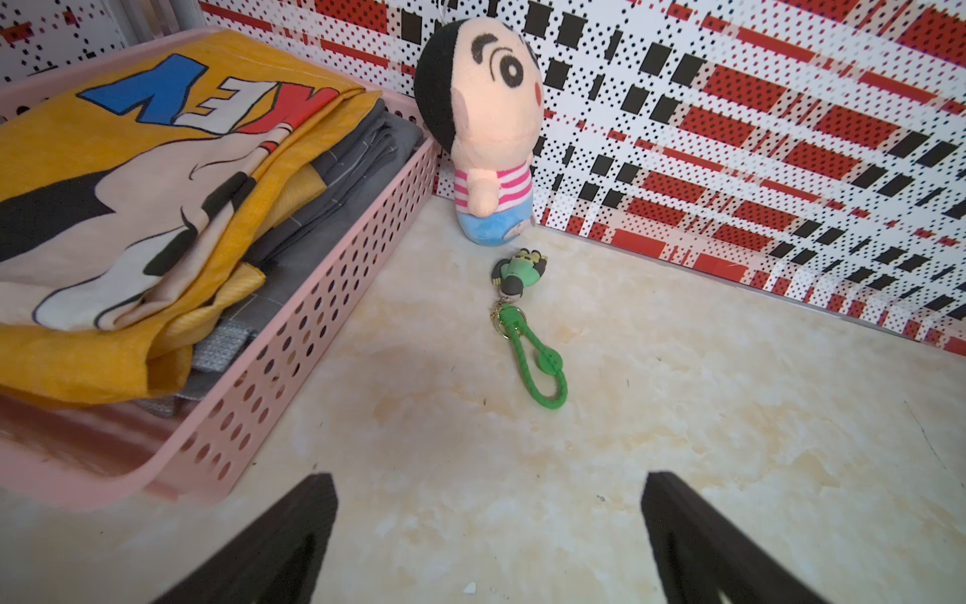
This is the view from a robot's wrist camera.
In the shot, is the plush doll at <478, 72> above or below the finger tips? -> Above.
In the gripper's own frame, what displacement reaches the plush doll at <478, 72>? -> 0.7 cm left; 11.3 cm up; 21.7 cm forward.
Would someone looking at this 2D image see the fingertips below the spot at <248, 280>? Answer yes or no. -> Yes.
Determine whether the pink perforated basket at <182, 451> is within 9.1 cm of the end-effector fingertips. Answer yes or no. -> No.
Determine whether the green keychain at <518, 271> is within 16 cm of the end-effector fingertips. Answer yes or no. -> No.
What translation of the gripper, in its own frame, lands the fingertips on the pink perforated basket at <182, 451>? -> 12.5 cm left; 2.6 cm down; 3.4 cm forward.
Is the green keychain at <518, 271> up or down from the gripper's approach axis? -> Down.
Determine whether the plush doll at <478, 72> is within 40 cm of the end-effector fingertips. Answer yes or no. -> Yes.
